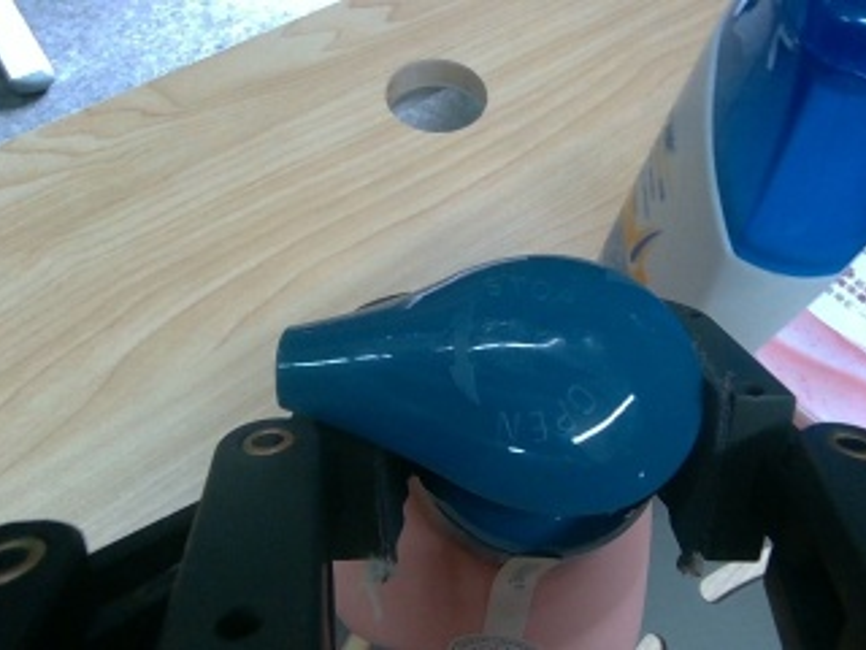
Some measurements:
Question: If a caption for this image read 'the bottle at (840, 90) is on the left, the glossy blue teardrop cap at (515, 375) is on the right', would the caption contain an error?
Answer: yes

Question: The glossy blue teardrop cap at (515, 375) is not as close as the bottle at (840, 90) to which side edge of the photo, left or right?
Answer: right

